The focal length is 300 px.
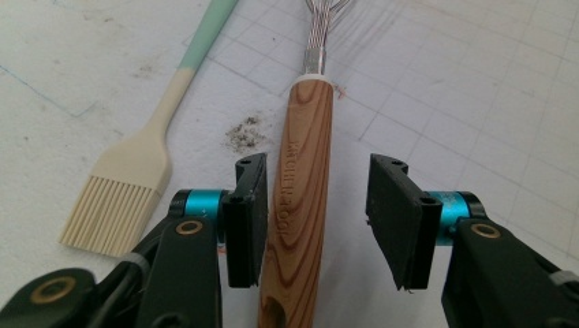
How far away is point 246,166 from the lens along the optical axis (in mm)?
91

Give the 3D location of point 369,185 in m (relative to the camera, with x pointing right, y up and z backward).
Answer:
(0.027, -0.007, -0.101)

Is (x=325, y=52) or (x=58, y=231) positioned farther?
(x=325, y=52)

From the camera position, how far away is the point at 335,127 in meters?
0.148

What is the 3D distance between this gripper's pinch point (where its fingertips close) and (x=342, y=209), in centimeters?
2.3

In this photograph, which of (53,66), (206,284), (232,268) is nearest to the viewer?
(206,284)

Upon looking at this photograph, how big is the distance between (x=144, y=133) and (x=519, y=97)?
19.6 cm

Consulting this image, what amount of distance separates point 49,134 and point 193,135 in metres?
0.071

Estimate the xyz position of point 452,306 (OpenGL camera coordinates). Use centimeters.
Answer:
(3.7, -3.3, -6.7)

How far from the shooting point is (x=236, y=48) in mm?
174

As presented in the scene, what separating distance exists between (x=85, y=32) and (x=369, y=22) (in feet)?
0.576

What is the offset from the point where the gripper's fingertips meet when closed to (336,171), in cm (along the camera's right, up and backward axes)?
(1.2, 0.4, -2.3)

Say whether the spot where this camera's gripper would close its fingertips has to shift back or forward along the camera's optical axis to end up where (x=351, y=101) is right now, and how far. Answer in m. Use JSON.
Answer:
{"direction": "forward", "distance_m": 0.043}

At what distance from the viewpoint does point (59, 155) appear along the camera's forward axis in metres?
0.139

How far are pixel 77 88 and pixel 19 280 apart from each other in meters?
0.098

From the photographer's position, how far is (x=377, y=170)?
0.093 metres

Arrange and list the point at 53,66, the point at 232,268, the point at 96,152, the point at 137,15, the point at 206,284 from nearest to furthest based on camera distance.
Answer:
1. the point at 206,284
2. the point at 232,268
3. the point at 96,152
4. the point at 53,66
5. the point at 137,15

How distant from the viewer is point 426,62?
0.559 ft

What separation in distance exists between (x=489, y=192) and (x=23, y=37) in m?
0.268

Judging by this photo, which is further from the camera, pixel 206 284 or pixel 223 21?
pixel 223 21

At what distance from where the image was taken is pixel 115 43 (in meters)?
0.175

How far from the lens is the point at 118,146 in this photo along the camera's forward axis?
13.5 cm

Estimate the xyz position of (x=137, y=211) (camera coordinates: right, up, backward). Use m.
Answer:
(-0.063, -0.020, -0.122)

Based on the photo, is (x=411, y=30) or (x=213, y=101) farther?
(x=411, y=30)

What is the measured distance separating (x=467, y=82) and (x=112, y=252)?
192 mm

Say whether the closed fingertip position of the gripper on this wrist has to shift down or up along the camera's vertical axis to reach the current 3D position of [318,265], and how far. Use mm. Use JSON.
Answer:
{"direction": "down", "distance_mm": 28}

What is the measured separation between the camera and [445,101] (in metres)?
0.157
